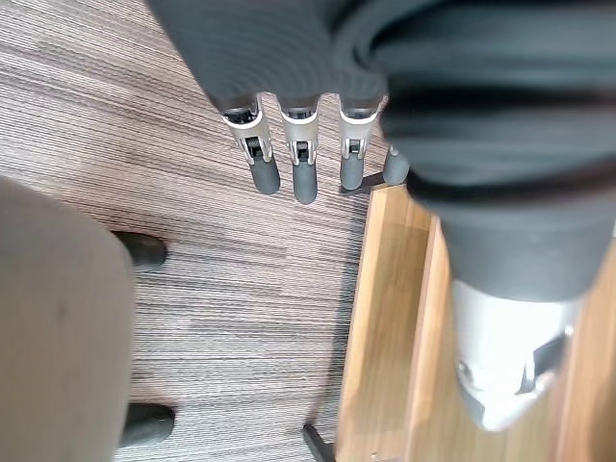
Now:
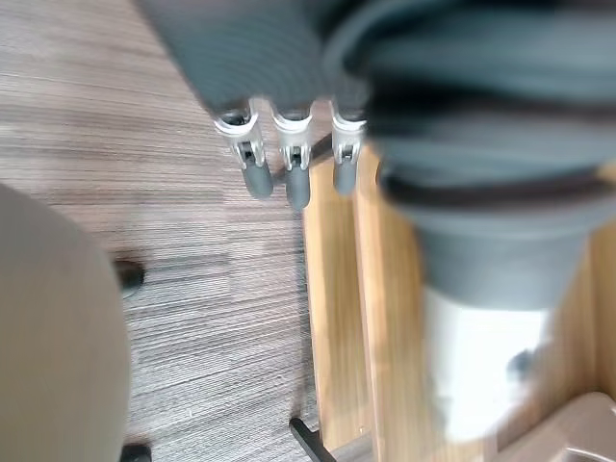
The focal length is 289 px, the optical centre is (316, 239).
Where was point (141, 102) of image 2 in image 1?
hidden
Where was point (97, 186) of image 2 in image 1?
[195, 162]
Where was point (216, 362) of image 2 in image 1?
[252, 347]
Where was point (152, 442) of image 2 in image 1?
[179, 407]
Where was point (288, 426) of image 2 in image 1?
[300, 430]
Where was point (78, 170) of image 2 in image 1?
[183, 144]
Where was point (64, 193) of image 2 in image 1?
[167, 162]
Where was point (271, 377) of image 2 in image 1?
[297, 377]
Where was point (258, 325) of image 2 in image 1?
[296, 323]
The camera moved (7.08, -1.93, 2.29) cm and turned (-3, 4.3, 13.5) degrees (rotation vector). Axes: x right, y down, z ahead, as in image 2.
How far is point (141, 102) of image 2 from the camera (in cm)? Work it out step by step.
In image 1: hidden, so can't triangulate
Depth by eye: about 49.5 cm
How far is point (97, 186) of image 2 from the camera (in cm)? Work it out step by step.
In image 1: (195, 162)
Lens distortion: small
With the camera's turn undone = (195, 162) rotated by (3, -4.3, -13.5) degrees = (150, 177)
Shift in x = 150 - 97 = 53 px
Pixels from centre = 150 - 316 = -166 px
Depth = (focal length * move right - pixels from centre * move ahead) / shift = (289 * 7.08 - (-166) * 2.29) / 53 = (2046.12 - (-380.14)) / 53 = 2426.26 / 53 = 45.8 cm
